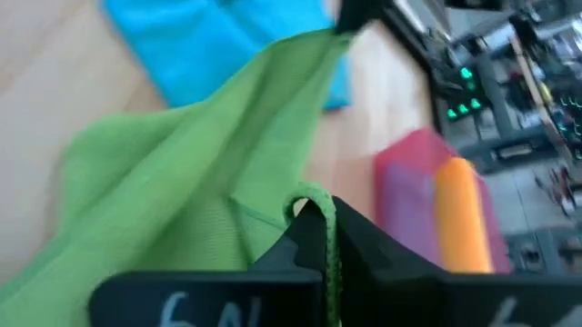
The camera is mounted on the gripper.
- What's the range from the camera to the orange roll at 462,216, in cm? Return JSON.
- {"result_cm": 31.5}
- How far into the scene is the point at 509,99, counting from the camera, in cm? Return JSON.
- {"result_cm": 279.1}
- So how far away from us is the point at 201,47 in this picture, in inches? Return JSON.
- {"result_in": 8.8}
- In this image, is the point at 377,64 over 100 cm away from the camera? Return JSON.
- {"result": false}
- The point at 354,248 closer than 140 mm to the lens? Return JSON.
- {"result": true}
